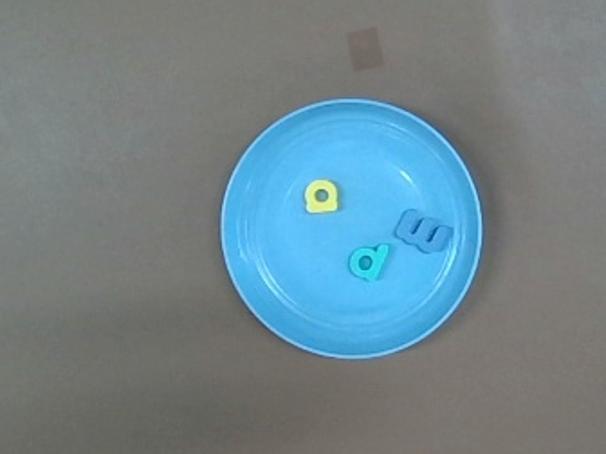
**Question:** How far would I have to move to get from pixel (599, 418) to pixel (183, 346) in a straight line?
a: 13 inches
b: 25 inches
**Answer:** a

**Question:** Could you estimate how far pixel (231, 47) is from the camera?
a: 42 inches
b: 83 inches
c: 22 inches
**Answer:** c

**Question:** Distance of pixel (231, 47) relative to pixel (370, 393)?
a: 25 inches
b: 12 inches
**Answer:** b

